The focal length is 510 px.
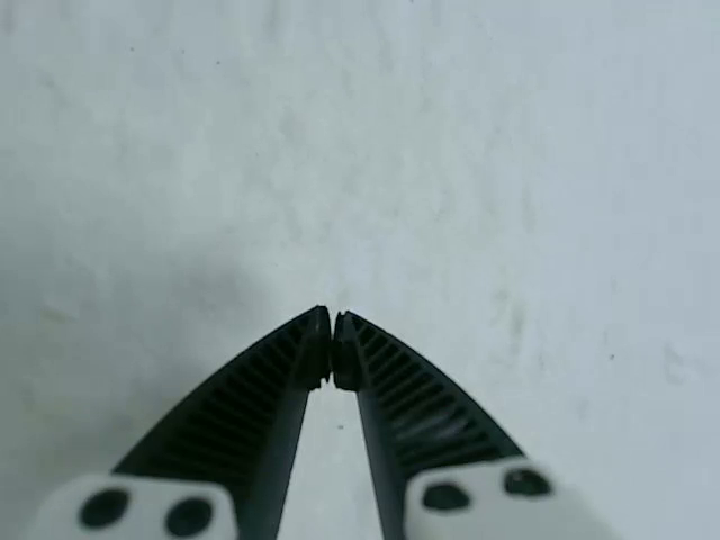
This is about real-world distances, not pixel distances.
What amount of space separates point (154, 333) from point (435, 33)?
151mm

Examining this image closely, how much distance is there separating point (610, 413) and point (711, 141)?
15.3cm

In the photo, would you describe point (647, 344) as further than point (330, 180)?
Yes

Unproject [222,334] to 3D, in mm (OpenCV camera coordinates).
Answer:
(-39, 22, 153)

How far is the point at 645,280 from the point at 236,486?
0.21 metres

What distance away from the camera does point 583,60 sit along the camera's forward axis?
0.23 metres

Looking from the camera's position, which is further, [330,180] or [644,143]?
[644,143]

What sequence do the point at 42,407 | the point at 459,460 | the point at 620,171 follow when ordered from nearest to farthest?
the point at 459,460 < the point at 42,407 < the point at 620,171

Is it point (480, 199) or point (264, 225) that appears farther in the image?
point (480, 199)

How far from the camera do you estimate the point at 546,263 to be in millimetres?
207

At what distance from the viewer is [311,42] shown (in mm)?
178

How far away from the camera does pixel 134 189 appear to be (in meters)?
0.15

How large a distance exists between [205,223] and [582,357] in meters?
0.16

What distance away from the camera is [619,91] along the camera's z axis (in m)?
0.24

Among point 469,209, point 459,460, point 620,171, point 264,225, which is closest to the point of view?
point 459,460

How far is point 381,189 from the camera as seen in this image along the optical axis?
0.18m

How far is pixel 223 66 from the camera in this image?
0.16 metres

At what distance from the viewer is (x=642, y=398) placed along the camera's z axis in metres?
0.22

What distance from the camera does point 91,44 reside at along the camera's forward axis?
0.15 metres

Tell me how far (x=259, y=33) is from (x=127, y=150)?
60 mm

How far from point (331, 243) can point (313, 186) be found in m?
0.02

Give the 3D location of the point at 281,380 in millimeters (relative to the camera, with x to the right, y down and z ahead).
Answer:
(-15, 24, 105)

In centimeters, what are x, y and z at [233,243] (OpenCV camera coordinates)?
(-3.7, -0.6, 15.8)
